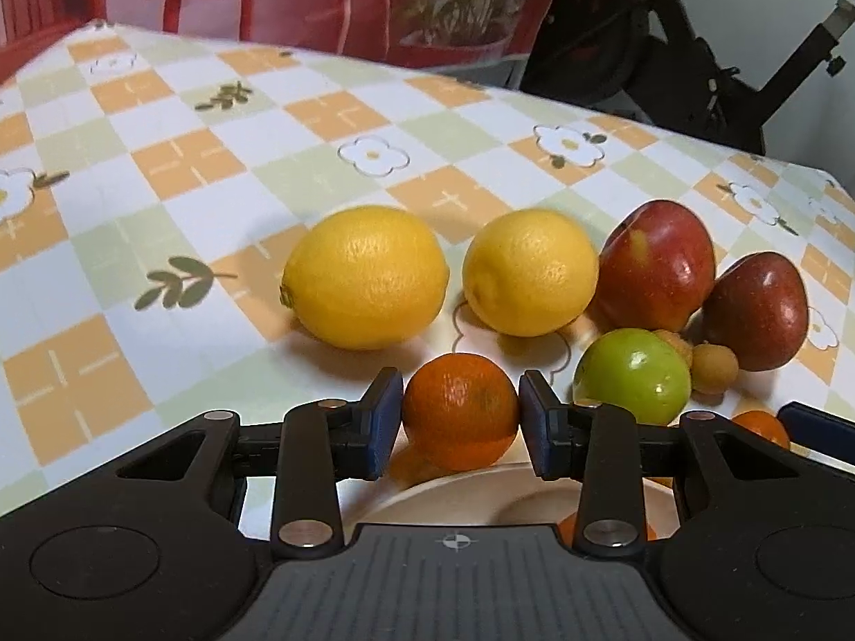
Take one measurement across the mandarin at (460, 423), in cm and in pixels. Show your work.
Actual size: about 3.4 cm
Edge pixels: (460, 353), (460, 471)
Size in pixels = 471 - 353 = 118 px
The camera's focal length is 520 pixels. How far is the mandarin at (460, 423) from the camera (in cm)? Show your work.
Depth = focal length * actual size / size in pixels = 520 * 3.4 / 118 = 15.0 cm
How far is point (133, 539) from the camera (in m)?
0.051
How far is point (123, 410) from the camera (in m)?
0.161
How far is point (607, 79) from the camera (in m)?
1.258
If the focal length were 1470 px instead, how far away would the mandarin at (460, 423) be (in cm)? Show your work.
Depth = focal length * actual size / size in pixels = 1470 * 3.4 / 118 = 42.4 cm
